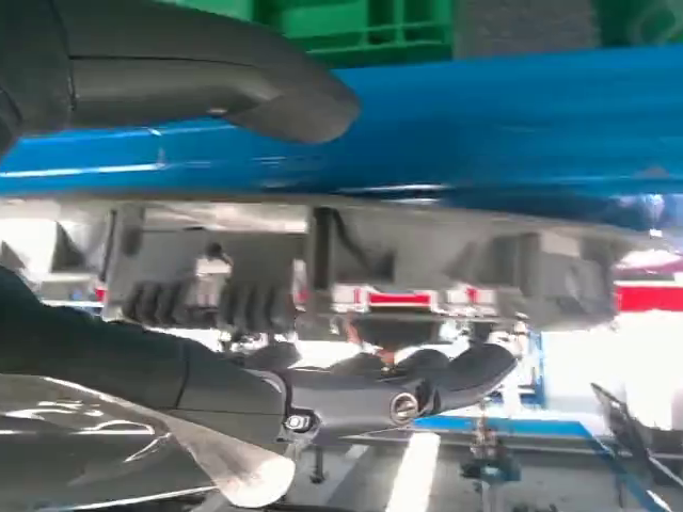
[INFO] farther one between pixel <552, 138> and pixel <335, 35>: pixel <335, 35>
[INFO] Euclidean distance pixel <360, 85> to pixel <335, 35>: 9.7 centimeters
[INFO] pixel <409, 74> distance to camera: 16.9 centimeters
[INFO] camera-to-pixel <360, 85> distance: 17.2 centimeters
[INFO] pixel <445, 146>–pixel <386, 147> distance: 2.2 centimeters
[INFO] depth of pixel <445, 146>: 16.9 centimeters
